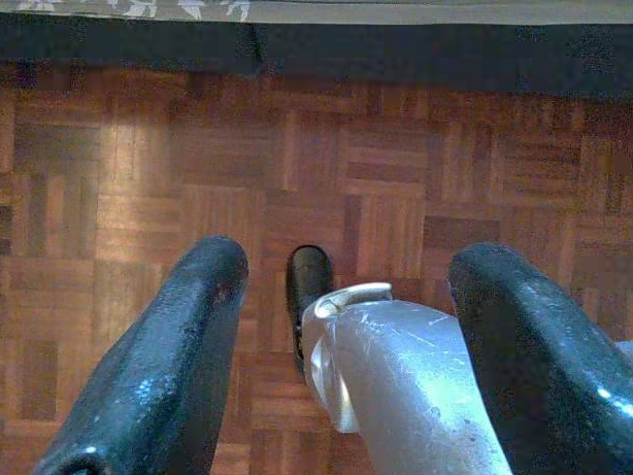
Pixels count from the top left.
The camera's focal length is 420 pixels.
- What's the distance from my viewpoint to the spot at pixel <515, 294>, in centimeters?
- I'd say 7.2 centimeters.
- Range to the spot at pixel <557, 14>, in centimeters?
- Approximately 41.3 centimeters.
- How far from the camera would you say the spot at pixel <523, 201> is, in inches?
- Approximately 26.7 inches.
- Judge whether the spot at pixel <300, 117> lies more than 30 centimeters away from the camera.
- yes
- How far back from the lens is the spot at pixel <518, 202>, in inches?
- Maybe 26.7 inches.
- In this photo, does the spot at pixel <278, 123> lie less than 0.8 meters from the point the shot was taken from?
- yes
